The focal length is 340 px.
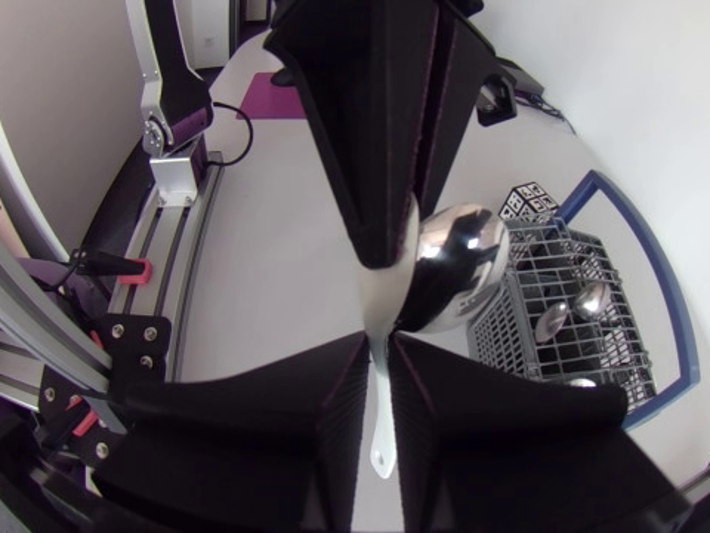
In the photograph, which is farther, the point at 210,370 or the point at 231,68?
the point at 231,68

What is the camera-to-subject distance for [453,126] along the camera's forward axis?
0.088 meters

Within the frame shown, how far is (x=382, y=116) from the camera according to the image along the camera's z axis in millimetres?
70

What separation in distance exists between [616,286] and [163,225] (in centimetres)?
51.6

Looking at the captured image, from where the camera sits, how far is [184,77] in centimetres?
29.8

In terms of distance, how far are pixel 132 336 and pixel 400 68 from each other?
0.321 meters

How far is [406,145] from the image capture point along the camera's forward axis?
0.243ft

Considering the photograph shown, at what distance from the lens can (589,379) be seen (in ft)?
0.693

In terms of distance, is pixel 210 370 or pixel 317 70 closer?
pixel 317 70

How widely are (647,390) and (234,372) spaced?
39.8 centimetres

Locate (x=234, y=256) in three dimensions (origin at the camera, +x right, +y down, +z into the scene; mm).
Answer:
(-147, -11, 393)

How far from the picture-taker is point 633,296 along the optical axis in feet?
1.403

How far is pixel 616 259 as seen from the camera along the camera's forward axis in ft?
1.559

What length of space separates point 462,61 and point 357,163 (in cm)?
4.7

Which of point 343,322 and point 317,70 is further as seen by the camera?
point 343,322

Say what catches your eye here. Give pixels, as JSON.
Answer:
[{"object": "spoon", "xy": [459, 258]}]

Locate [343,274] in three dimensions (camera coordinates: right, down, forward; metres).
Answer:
(-0.013, 0.010, 0.395)

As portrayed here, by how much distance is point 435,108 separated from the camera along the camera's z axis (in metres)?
0.082
